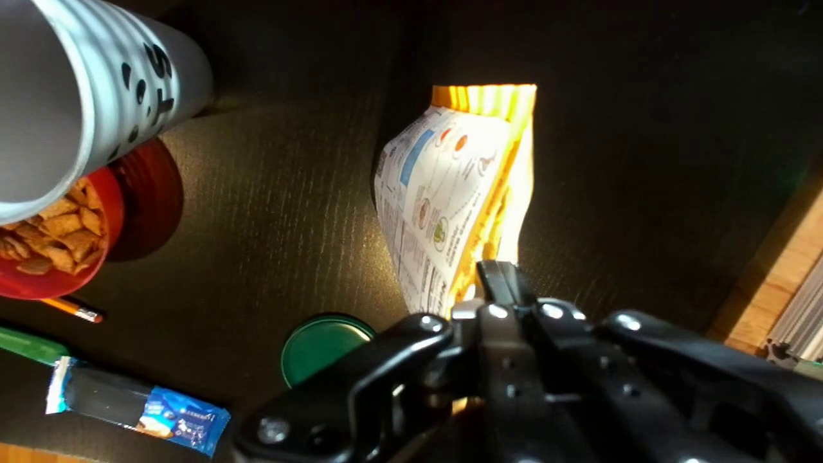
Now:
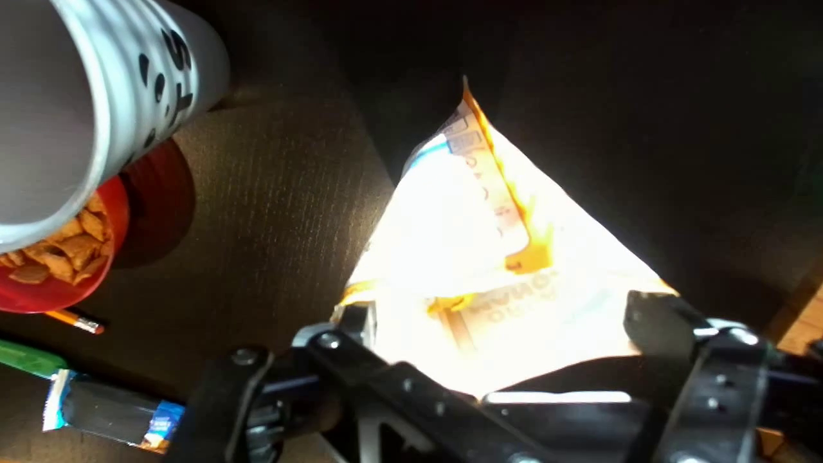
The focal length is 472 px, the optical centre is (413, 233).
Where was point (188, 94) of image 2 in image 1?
[169, 98]
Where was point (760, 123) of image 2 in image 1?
[697, 120]
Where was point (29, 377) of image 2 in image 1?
[35, 364]
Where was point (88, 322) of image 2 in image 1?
[87, 312]
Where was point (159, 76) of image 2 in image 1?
[141, 81]
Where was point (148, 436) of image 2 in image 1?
[142, 419]
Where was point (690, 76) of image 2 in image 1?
[629, 78]
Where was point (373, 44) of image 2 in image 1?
[340, 55]
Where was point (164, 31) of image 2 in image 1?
[147, 45]
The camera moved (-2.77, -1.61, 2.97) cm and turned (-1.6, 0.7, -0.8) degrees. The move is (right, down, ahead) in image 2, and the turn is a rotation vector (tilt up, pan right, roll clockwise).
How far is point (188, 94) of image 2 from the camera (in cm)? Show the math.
In image 1: (169, 98)
Lens distortion: small
Without the rotation = (169, 98) rotated by (1.6, -0.7, 0.8) degrees = (162, 79)
Disparity in x = 162 − 188 = -26 px
Pixels from centre = 162 − 413 = -251 px
Depth = (focal length × move right − pixels from centre × move ahead) / disparity = (472 × (-2.77) − (-251) × 2.97) / (-26) = (-1307.44 − (-745.47)) / (-26) = -561.97 / (-26) = 21.6 cm
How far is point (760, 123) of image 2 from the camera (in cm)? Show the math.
In image 1: (697, 120)
Lens distortion: small
Without the rotation = (697, 120) rotated by (1.6, -0.7, 0.8) degrees = (693, 111)
Disparity in x = 693 − 760 = -67 px
Pixels from centre = 693 − 413 = 280 px
Depth = (focal length × move right − pixels from centre × move ahead) / disparity = (472 × (-2.77) − 280 × 2.97) / (-67) = (-1307.44 − 831.6) / (-67) = -2139.04 / (-67) = 31.9 cm
